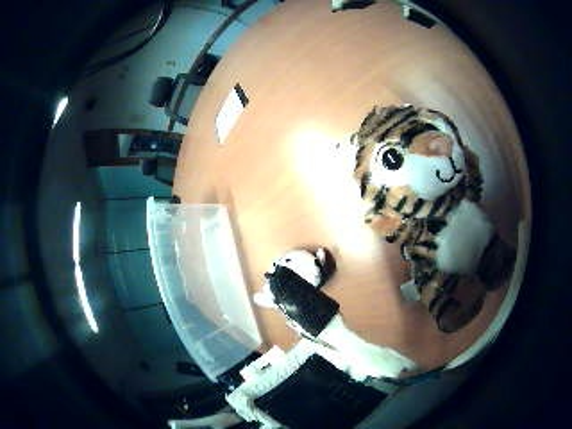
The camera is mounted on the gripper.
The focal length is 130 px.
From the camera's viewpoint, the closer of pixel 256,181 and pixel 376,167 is pixel 376,167.
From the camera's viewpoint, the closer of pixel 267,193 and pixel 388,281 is pixel 388,281.
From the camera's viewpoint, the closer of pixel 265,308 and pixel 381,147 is pixel 381,147.
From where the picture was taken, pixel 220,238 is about 0.278 m away.
